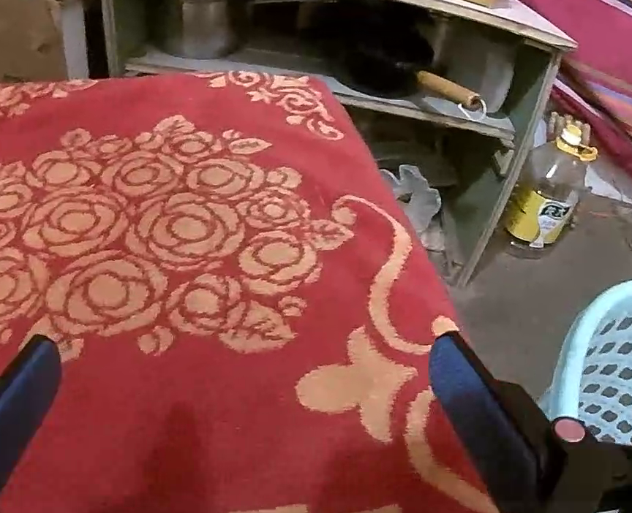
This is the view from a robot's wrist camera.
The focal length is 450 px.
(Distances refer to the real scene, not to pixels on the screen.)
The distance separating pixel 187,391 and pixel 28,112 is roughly 27 cm.
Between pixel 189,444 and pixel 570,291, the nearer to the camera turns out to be pixel 189,444.
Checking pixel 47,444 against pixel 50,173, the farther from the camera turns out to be pixel 50,173.
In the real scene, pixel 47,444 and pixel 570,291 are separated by 112 cm, point to point.
